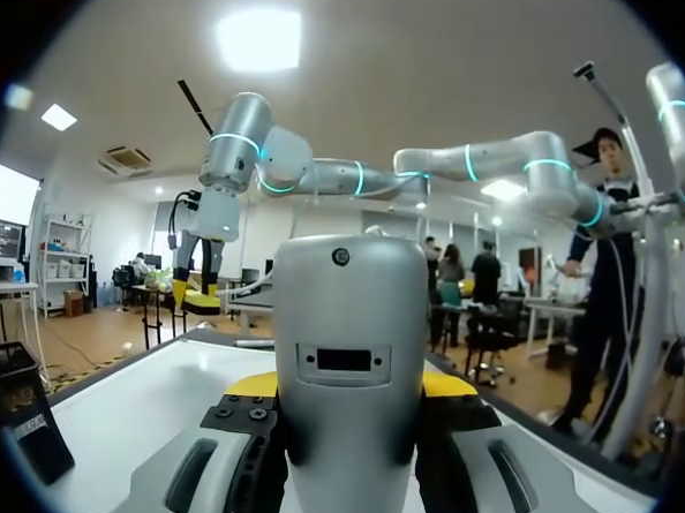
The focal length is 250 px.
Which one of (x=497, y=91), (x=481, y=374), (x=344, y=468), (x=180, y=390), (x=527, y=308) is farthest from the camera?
(x=527, y=308)

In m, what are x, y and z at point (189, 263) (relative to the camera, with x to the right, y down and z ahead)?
(-0.259, 0.008, 0.355)

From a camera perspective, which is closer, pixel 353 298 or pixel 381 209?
pixel 353 298

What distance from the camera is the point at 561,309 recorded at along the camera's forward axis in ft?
6.44

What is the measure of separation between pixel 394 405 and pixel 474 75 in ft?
7.67

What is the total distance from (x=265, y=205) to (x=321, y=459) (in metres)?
5.12

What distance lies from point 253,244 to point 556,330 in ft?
18.48

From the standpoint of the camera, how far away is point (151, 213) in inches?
166.62

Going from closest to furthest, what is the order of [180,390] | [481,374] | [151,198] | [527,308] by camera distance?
[180,390] < [481,374] < [527,308] < [151,198]

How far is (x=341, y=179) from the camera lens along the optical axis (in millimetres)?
553

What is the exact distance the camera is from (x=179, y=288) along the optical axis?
1.124 ft

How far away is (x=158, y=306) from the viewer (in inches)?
66.07

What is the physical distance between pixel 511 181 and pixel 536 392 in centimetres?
310.3

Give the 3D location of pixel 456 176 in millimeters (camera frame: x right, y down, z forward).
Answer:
(296, -214, 571)

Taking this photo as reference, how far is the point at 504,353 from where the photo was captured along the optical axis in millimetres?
2578

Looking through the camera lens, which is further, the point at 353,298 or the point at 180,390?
the point at 180,390

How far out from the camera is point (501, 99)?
158.1cm

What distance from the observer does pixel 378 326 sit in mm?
66

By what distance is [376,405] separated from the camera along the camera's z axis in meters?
0.06

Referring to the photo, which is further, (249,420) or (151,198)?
(151,198)

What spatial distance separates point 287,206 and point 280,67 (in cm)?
342.4

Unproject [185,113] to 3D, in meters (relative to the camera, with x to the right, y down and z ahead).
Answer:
(-1.790, -1.633, 1.977)

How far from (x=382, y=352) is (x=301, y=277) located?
3.2 centimetres
